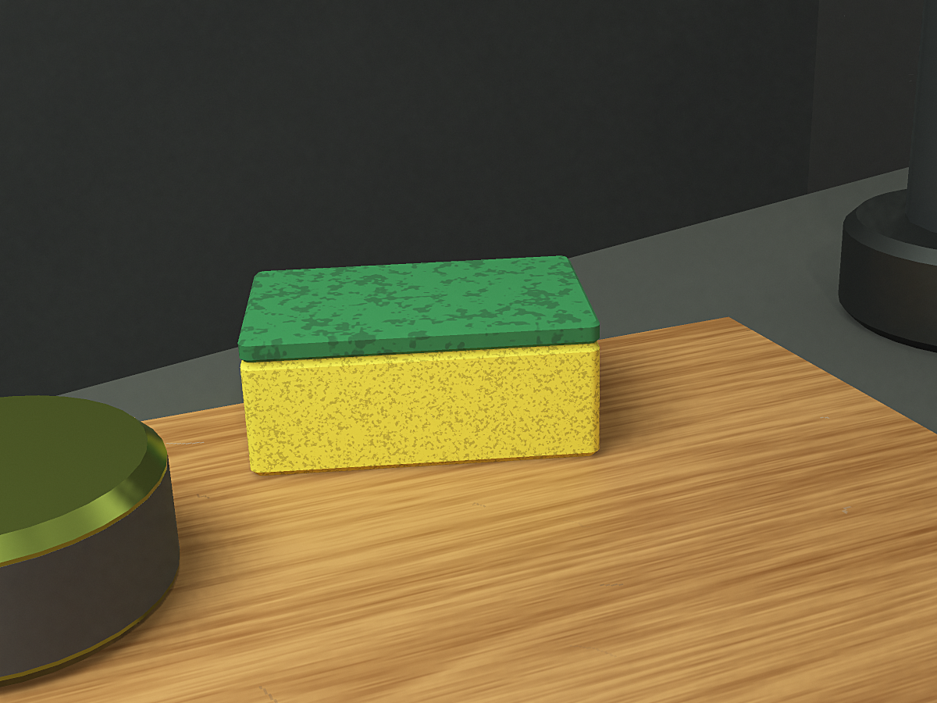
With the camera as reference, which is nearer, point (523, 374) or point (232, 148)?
point (523, 374)

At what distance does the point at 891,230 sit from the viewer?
17.91 inches

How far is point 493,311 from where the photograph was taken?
37.2 cm

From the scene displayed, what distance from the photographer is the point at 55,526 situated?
27.7 centimetres

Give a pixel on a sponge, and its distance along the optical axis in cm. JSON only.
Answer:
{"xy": [419, 365], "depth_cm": 36.1}

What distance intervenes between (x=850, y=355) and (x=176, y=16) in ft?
1.502

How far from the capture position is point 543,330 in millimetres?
360

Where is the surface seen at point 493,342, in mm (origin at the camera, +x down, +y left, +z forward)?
(-2, -7, 360)

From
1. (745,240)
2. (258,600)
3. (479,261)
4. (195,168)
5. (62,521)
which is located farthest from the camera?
(195,168)

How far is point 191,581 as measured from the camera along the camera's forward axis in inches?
12.60

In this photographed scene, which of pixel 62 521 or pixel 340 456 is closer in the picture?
pixel 62 521

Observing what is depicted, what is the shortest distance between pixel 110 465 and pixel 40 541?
0.031 m

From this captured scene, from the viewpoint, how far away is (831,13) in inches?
106.09

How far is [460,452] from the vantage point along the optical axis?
0.371 metres

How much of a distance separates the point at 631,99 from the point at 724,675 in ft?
2.424

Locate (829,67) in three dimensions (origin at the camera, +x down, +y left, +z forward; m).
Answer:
(-0.577, -0.735, 2.732)

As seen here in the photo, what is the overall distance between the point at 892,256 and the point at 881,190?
208 mm

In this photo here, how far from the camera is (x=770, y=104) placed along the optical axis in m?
1.062
